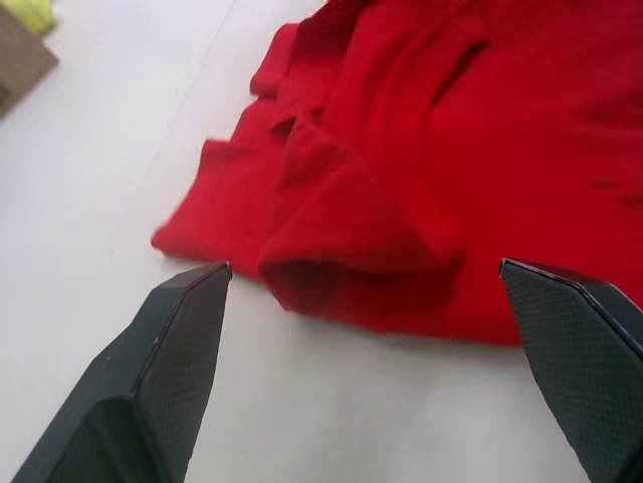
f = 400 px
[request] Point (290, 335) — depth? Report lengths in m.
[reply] 0.162m
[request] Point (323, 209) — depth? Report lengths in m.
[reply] 0.130m
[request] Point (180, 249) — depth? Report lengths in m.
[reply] 0.210m
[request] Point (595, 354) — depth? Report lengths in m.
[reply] 0.066m
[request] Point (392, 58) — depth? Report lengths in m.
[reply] 0.191m
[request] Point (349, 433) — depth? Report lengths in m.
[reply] 0.137m
